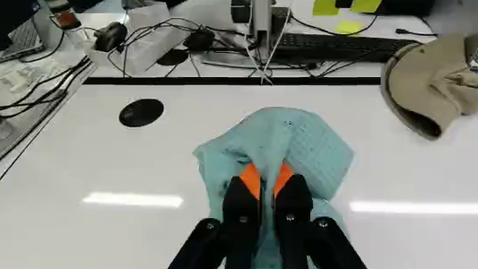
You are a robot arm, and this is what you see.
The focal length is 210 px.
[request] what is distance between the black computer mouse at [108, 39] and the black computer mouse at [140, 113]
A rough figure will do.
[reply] 27 centimetres
